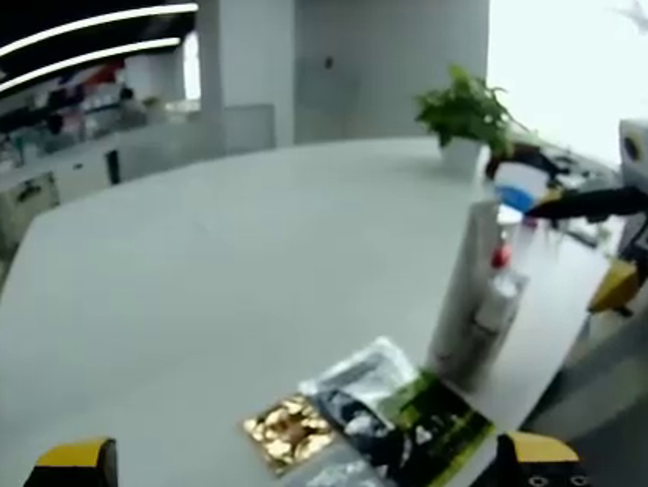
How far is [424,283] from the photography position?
46.3cm

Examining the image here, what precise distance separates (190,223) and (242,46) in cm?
231.2

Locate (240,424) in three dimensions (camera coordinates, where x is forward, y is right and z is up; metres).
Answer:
(0.253, -0.072, -0.157)

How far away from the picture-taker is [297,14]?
2.89 m

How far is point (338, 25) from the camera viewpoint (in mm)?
2707

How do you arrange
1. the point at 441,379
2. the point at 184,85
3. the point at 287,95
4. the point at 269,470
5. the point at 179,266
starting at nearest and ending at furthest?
the point at 269,470
the point at 441,379
the point at 179,266
the point at 287,95
the point at 184,85

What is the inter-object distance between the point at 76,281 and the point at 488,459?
625mm

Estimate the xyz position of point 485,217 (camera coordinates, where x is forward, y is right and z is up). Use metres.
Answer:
(0.233, 0.123, 0.023)

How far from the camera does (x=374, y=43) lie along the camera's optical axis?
254.6 centimetres

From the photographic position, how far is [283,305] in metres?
0.41

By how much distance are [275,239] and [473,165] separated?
0.78m

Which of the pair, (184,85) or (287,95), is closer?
(287,95)

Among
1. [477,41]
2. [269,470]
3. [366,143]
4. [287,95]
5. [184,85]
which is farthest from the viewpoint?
[184,85]

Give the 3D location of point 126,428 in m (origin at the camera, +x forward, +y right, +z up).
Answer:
(0.233, -0.183, -0.165)

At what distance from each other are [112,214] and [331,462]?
2.528ft

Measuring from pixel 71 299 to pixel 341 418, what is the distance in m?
0.44

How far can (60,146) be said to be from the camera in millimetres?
2554

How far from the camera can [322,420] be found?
263 mm

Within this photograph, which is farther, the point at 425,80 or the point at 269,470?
the point at 425,80

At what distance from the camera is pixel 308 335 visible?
0.36m

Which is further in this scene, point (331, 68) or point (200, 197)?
point (331, 68)

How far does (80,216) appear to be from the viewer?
72.5 centimetres

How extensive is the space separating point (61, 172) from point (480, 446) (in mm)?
2459
